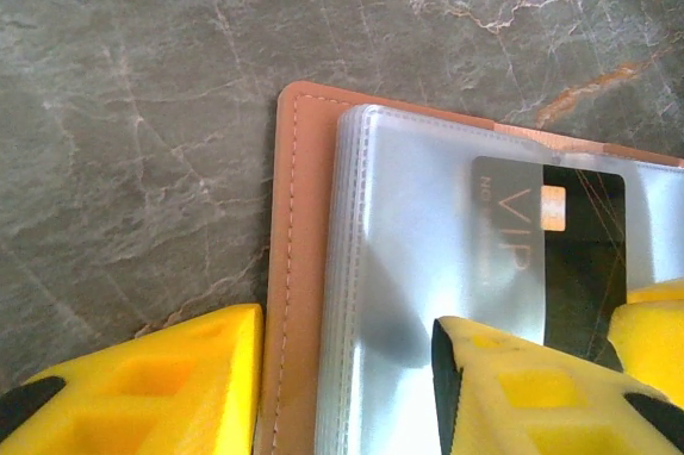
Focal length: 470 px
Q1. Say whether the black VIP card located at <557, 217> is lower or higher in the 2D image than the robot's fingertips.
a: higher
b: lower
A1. a

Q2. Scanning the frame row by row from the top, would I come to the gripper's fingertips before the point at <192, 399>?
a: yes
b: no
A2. a

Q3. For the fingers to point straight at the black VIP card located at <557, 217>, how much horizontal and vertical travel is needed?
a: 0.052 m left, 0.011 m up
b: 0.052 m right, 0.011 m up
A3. b

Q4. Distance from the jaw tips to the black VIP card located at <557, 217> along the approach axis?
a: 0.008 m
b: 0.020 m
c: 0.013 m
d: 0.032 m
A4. d

